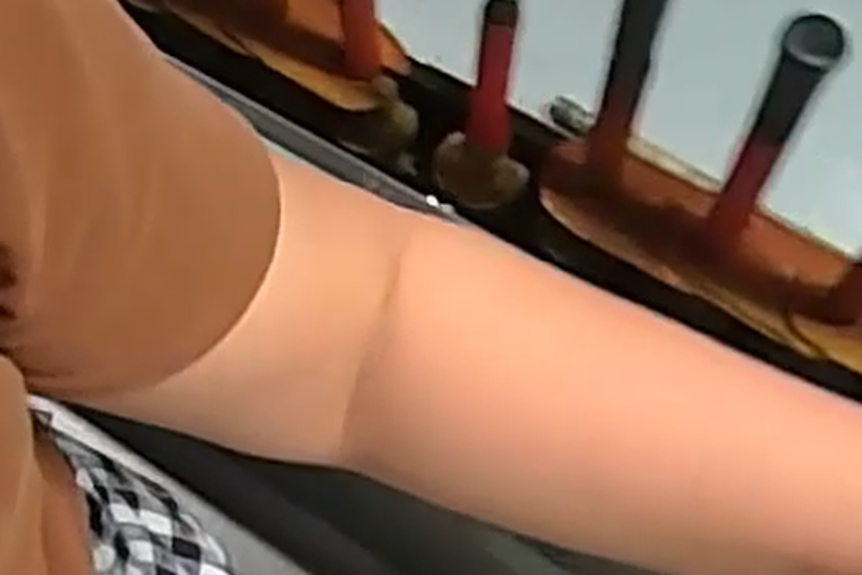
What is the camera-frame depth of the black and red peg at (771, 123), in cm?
43.4
